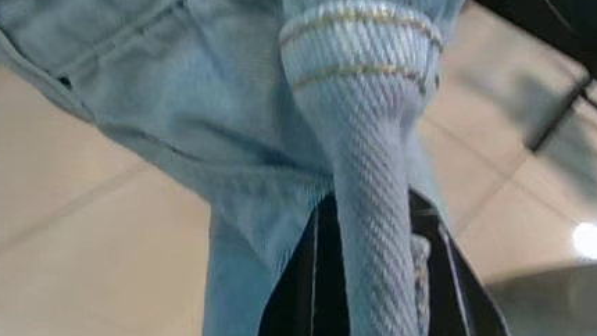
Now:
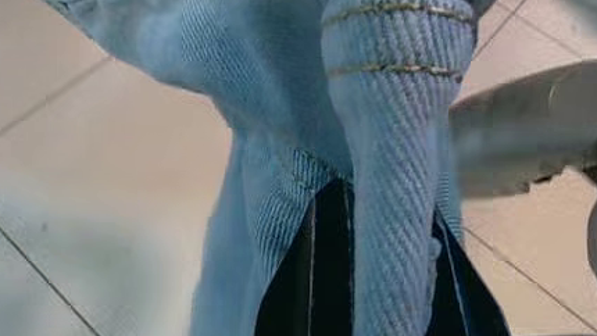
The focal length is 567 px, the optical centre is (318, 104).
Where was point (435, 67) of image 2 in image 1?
moved
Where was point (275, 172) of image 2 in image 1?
moved
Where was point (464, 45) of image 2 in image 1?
moved
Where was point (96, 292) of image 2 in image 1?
out of view
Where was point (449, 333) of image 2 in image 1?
on the gripper
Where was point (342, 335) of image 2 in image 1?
on the gripper
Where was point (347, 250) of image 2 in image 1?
on the gripper
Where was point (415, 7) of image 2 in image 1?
moved
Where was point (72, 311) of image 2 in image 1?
out of view
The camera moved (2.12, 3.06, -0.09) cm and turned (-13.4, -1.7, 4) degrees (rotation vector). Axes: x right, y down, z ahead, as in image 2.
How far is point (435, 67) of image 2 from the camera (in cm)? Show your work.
Same point in image 1: it moved, so can't triangulate
Estimated depth ≈ 6.5 cm
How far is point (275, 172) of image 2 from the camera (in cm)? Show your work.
Same point in image 1: it moved, so can't triangulate
Estimated depth ≈ 10.9 cm
